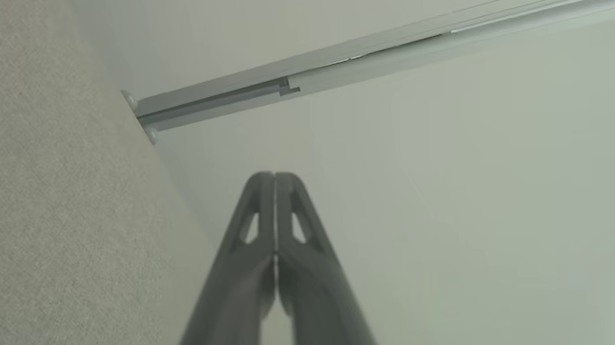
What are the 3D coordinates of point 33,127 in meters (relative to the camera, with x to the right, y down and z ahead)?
(-0.151, -0.024, 0.233)

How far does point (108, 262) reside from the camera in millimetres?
278

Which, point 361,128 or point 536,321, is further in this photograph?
point 536,321

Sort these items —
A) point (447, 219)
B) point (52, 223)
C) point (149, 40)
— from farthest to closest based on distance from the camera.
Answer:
1. point (447, 219)
2. point (149, 40)
3. point (52, 223)

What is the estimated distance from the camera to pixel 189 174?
0.75m

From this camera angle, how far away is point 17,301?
0.655 ft

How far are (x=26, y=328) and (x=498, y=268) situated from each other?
32.75 inches

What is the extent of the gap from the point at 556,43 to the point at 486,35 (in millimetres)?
91

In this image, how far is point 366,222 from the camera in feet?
2.66

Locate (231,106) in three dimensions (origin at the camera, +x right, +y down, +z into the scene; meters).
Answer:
(-0.116, -0.099, 0.666)

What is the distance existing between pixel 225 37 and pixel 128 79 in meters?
0.16

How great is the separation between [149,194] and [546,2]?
52.7 cm

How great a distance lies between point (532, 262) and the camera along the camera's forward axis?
33.99 inches

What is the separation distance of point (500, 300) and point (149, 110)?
0.77 metres

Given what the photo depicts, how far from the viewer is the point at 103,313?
262mm

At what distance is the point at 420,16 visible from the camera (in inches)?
23.10

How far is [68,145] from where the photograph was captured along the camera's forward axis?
0.26 metres

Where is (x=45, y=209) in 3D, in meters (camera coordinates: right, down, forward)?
(-0.139, 0.020, 0.229)

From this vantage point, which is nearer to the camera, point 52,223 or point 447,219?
point 52,223

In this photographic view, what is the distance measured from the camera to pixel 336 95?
66.1 centimetres

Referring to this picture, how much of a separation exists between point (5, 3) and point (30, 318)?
0.17 metres

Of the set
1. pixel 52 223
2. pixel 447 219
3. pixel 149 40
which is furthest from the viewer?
pixel 447 219
